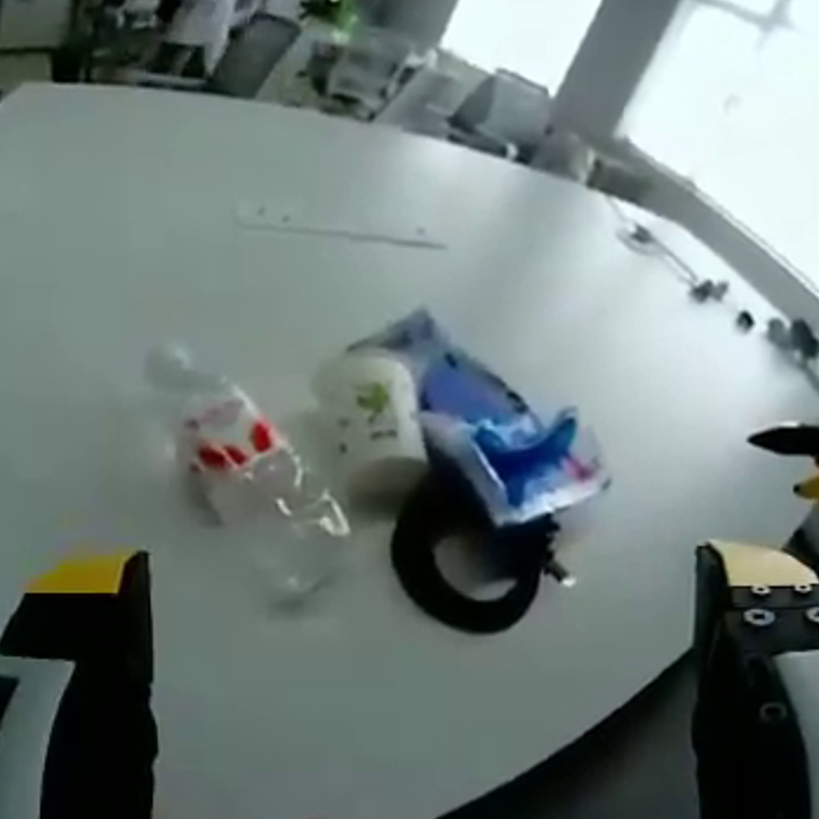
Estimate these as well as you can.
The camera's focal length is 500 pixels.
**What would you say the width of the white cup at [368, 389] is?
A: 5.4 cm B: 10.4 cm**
A

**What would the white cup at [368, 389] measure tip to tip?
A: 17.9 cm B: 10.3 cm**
B

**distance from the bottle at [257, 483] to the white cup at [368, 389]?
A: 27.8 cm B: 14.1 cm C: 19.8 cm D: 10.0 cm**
D

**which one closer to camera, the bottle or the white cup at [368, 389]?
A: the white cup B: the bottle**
B

